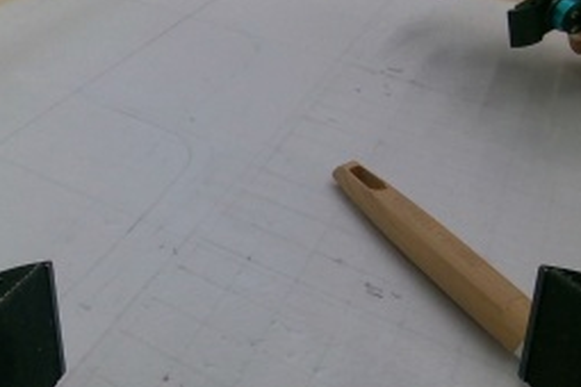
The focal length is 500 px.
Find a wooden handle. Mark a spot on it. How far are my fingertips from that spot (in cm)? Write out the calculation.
Where the fingertips would meet: at (286, 285), depth: about 11.2 cm
Wooden handle: at (491, 299), depth: about 18.9 cm
Forward = object depth - fingertip depth = 18.9 - 11.2 = 7.7 cm
Right of the fingertips: about 8.6 cm
Down from the fingertips: about 1.0 cm
Distance = sqrt(forward^2 + right^2 + down^2) = sqrt(7.7^2 + 8.6^2 + 1.0^2) = 11.6 cm
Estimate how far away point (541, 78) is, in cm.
36.0
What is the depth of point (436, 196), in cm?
25.7
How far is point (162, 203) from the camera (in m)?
0.24
